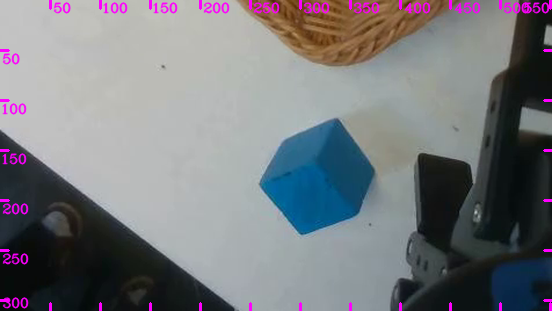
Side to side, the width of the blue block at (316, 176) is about 6.8 cm.
